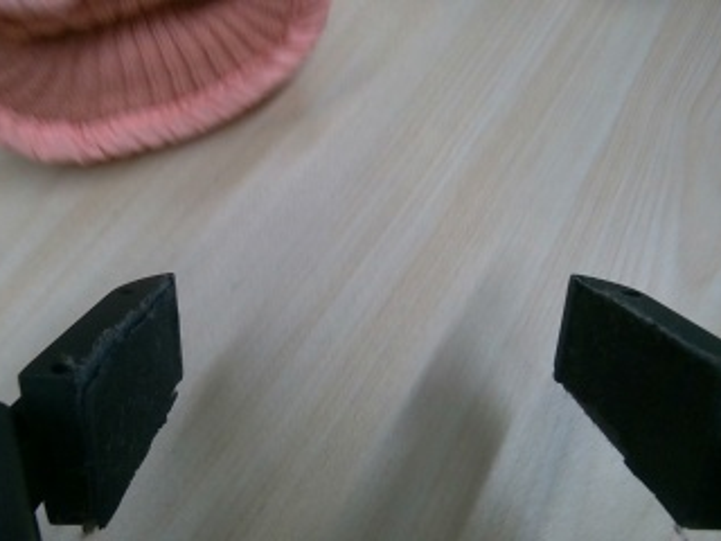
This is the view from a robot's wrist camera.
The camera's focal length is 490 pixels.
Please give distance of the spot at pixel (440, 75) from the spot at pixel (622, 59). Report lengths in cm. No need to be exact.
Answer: Roughly 6 cm.
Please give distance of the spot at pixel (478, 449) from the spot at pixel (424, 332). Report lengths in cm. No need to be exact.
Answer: Roughly 3 cm.
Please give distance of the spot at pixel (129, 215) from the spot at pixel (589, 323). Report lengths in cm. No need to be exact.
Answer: Roughly 11 cm.
